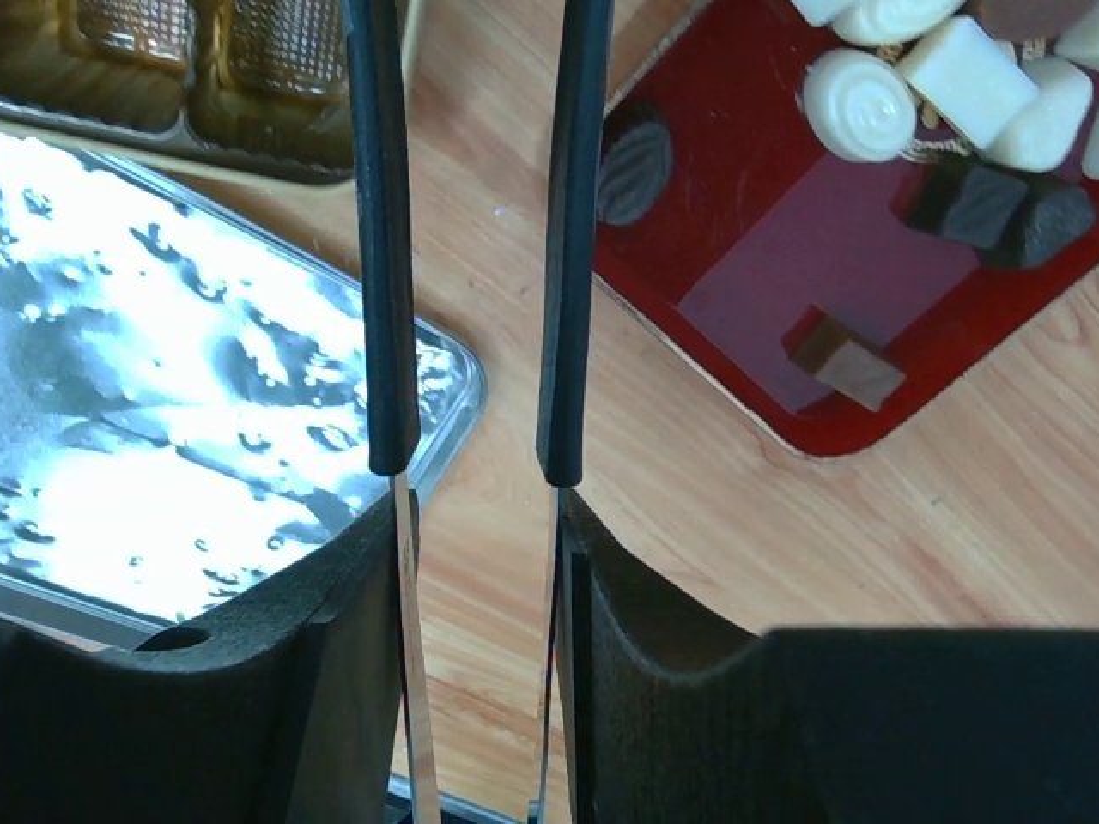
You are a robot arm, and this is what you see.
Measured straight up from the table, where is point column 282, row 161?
4.8 centimetres
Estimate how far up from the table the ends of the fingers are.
11.8 centimetres
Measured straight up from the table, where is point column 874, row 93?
1.6 centimetres
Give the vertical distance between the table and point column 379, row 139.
12.5 centimetres
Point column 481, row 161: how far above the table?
0.0 centimetres
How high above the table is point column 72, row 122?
5.4 centimetres
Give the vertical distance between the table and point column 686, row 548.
0.0 centimetres
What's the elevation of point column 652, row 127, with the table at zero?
1.6 centimetres
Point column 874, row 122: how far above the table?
1.7 centimetres
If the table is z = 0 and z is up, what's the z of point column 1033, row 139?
1.9 centimetres
